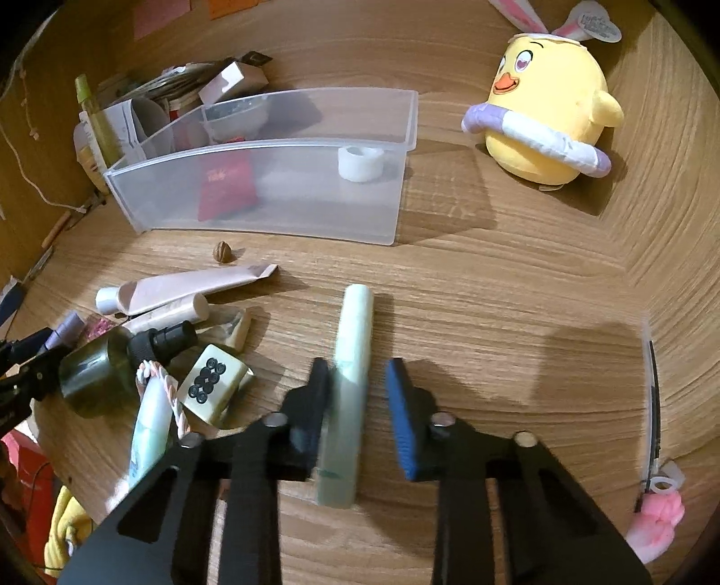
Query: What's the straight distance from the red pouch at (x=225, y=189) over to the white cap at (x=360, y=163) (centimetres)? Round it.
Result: 10 cm
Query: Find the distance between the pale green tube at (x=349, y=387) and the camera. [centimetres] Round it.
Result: 11 cm
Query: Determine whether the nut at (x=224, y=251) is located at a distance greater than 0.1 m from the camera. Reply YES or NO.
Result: YES
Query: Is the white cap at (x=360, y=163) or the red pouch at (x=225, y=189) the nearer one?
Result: the white cap
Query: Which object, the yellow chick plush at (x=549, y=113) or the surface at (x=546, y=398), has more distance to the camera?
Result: the yellow chick plush at (x=549, y=113)
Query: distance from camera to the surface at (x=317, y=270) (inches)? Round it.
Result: 7 in
